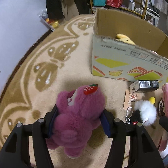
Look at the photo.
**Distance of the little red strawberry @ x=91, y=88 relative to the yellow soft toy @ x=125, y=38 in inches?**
approx. 7.5 inches

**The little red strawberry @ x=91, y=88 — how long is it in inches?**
approx. 0.7 inches

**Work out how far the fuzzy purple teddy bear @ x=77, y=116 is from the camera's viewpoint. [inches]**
approx. 3.5 inches

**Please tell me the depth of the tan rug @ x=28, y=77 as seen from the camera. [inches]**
approx. 8.7 inches

